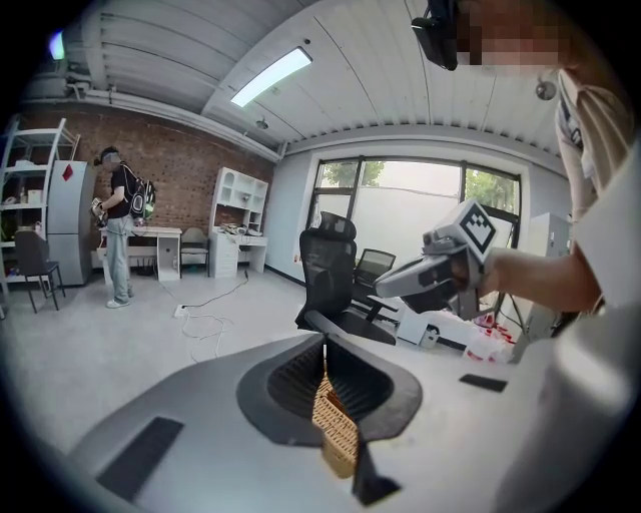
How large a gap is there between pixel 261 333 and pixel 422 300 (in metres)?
1.58

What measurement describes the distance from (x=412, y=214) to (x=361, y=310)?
174.8cm

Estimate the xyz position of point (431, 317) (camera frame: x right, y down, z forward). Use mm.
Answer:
(1488, 810, 1695)

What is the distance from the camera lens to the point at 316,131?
2.40m

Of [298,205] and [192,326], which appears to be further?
[298,205]

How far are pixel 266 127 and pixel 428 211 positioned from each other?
2863 mm

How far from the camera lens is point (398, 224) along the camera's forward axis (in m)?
2.29

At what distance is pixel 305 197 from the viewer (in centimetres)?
296.8

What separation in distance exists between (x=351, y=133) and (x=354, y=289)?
257.2 cm

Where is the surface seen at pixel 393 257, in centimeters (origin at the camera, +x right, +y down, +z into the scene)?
(100.6, -0.3, 198.7)

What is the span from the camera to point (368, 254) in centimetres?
221.9

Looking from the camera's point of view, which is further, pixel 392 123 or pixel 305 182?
pixel 305 182

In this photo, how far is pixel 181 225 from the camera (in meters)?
2.14

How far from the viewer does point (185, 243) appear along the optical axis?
2.15 metres

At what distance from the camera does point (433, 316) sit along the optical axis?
5.535 feet

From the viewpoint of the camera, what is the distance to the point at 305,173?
112.44 inches

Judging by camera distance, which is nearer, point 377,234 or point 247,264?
point 377,234

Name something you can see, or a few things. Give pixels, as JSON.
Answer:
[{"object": "wicker box", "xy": [336, 430]}]
